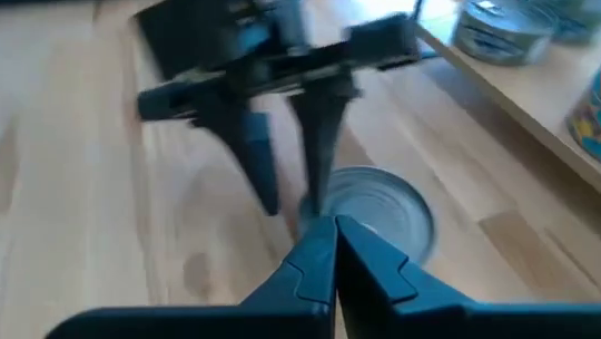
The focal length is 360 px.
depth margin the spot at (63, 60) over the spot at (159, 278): 17 centimetres
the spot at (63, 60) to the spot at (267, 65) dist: 32 centimetres
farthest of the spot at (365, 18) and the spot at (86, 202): The spot at (365, 18)
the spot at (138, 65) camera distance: 40 centimetres
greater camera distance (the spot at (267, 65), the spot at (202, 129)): The spot at (202, 129)
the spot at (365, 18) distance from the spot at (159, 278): 42 centimetres
